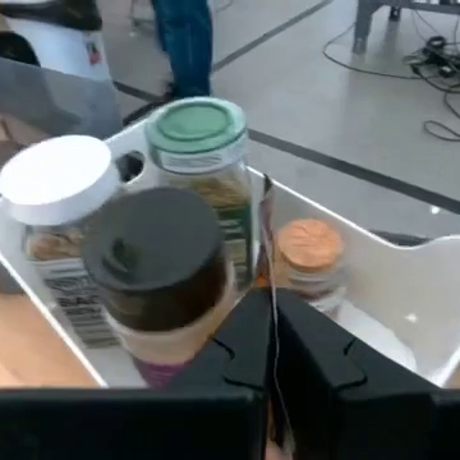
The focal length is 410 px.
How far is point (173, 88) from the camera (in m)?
2.27
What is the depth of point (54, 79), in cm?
30.2
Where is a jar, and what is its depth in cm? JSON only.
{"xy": [194, 128], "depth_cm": 17.5}
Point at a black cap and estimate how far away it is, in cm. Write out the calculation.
Position in the image: (152, 243)
Opposite edges: (137, 193), (174, 327)
Apparent span = √((174 - 137)² + (327 - 193)²) = 139 px
Real span ≈ 4.6 cm
Distance = focal length × real span / apparent span = 410 × 4.6 / 139 = 13.6 cm
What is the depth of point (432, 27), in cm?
256.9
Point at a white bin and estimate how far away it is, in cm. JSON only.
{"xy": [424, 293], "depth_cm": 18.4}
